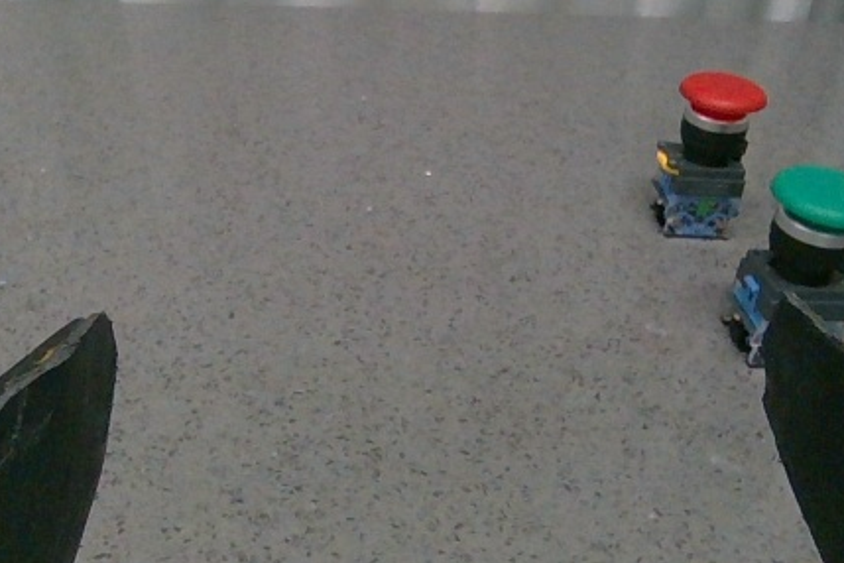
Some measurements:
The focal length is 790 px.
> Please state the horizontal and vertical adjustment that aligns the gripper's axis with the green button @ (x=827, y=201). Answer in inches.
right: 6 in; down: 3 in
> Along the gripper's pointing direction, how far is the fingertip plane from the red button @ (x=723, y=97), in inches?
9 in
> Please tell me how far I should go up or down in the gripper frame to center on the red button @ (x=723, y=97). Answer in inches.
down: 3 in
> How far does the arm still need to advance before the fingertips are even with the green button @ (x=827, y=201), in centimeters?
15 cm
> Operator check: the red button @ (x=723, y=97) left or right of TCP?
right
